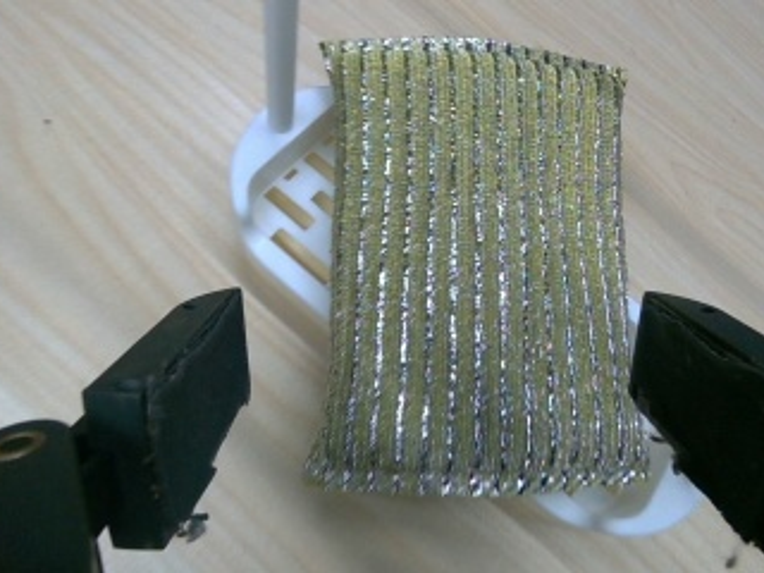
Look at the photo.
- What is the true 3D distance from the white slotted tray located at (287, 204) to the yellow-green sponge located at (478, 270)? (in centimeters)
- 6.5 cm
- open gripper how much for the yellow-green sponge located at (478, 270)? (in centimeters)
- 8.6 cm
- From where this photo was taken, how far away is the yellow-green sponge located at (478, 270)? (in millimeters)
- 142 mm
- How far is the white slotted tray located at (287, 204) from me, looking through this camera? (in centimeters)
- 16.5 cm
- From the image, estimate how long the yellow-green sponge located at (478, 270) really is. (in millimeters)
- 128 mm
